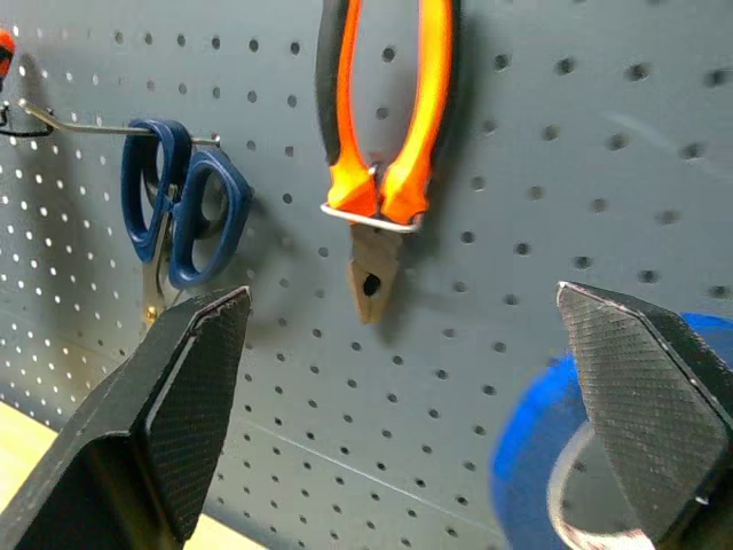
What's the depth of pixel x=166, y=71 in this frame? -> 260 millimetres.
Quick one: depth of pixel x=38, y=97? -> Depth: 312 millimetres.
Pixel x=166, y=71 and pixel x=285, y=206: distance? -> Around 109 millimetres, point to point.
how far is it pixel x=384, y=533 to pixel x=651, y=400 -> Somewhere around 276 millimetres.
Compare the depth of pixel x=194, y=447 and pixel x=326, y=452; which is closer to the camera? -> Should be pixel x=194, y=447.
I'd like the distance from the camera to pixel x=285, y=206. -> I'd say 249 millimetres.
